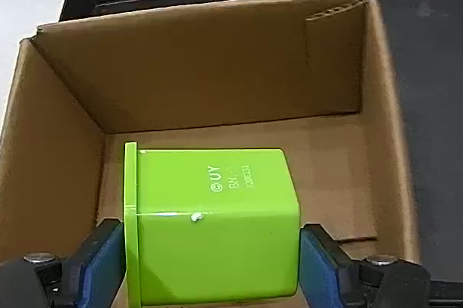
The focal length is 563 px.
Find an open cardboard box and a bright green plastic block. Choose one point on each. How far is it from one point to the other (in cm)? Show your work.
Open cardboard box: pixel (197, 70), depth ≈ 26.1 cm
Bright green plastic block: pixel (212, 227), depth ≈ 12.9 cm
Offset in the image plane ≈ 4.5 cm
Depth offset = 26.1 - 12.9 = 13.2 cm
Distance = √(offset in the image plane² + depth offset²) = √(4.5² + 13.2²) = 13.9 cm
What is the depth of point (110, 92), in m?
0.275
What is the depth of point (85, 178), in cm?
27.9
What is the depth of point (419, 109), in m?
0.293
